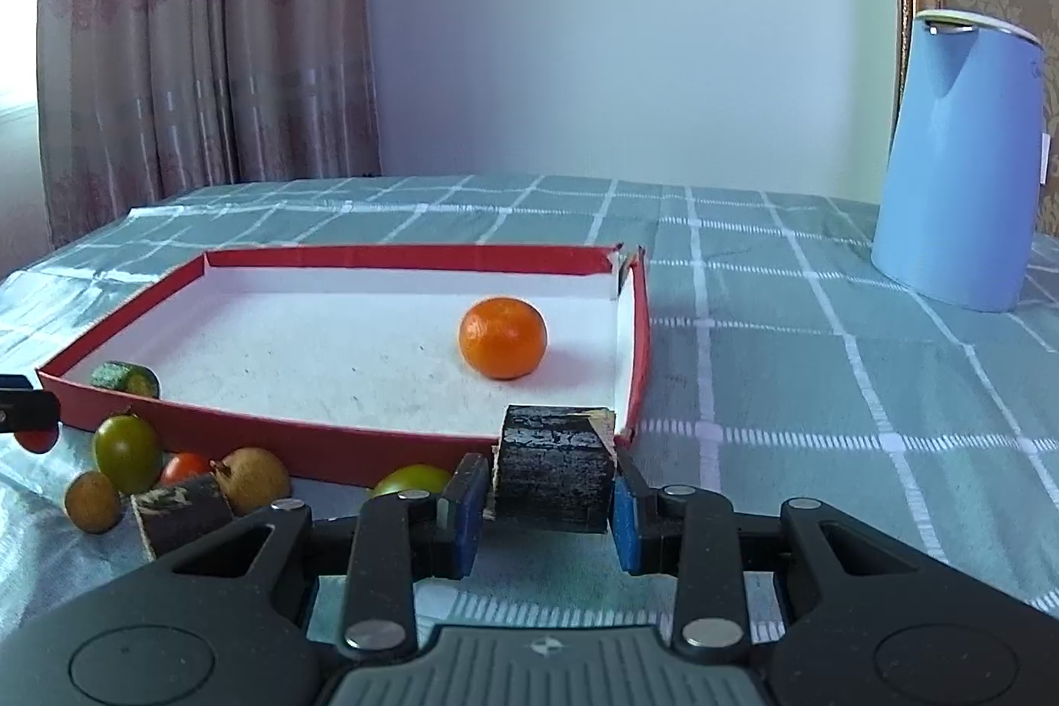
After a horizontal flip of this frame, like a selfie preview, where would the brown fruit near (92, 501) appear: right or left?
right
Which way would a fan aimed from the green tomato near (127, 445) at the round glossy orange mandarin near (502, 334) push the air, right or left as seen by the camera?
right
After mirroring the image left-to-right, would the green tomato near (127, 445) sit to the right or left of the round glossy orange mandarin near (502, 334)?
right
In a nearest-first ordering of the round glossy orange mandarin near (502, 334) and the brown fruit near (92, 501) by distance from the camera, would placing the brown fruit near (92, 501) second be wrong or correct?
wrong
